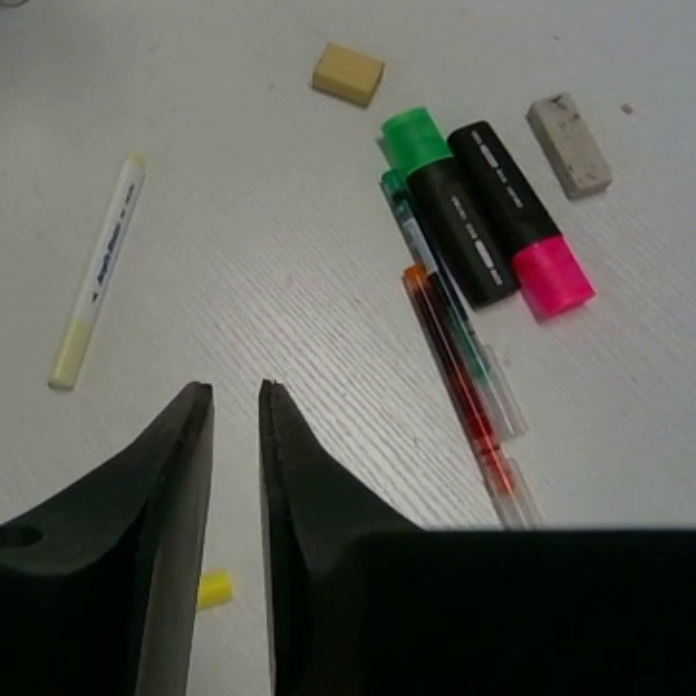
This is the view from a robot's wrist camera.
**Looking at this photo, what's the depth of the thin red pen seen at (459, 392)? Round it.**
13 inches

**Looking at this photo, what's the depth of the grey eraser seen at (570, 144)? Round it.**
15 inches

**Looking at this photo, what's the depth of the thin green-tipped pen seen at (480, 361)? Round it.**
13 inches

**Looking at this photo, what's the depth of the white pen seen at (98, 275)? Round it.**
14 inches

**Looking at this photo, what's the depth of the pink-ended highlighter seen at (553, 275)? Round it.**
14 inches

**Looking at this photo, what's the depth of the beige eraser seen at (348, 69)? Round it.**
15 inches

